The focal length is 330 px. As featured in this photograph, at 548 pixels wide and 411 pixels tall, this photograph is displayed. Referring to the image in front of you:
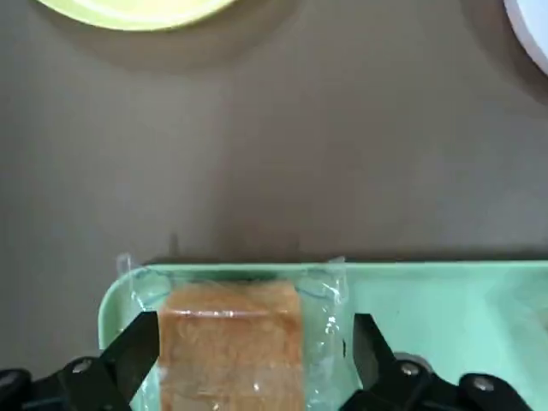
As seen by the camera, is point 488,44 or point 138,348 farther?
point 488,44

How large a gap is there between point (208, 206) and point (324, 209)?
0.229ft

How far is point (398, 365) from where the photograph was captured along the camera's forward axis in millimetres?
98

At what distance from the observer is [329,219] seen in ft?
0.662

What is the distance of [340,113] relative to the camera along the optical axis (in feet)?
0.649

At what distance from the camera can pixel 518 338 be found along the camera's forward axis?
207 mm

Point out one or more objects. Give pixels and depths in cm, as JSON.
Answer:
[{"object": "bread pack", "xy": [229, 330], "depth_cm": 15.9}]

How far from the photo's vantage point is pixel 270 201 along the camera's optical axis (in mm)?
201

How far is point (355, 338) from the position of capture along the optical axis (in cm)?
13.5

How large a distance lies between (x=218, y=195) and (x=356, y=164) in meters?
0.085

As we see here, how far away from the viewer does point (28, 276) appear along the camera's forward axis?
0.667 feet

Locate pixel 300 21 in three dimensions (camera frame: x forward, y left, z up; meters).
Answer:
(0.194, -0.015, 0.111)

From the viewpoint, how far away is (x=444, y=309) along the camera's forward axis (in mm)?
206

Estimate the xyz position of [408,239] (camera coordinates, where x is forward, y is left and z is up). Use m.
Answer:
(0.203, -0.081, -0.018)

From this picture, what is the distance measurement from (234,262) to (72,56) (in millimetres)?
156

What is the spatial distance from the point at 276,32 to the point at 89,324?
211 millimetres

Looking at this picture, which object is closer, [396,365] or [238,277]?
[396,365]

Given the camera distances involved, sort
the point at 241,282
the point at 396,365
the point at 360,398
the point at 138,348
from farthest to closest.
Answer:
the point at 241,282
the point at 138,348
the point at 396,365
the point at 360,398
